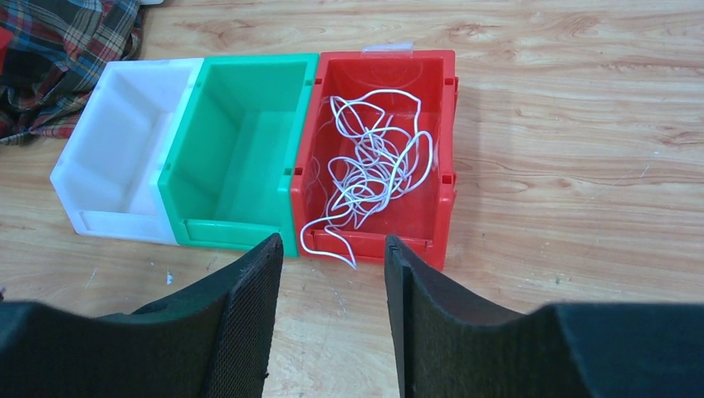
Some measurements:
If one arm comes in from the left edge of the photo and another from the right, which arm is farther from the green rectangular bin at (231, 159), left or right?
right

If the green rectangular bin at (231, 159) were knocked straight sideways toward the closer of the photo's left and right edges, which edge would it head for, right or left?
left

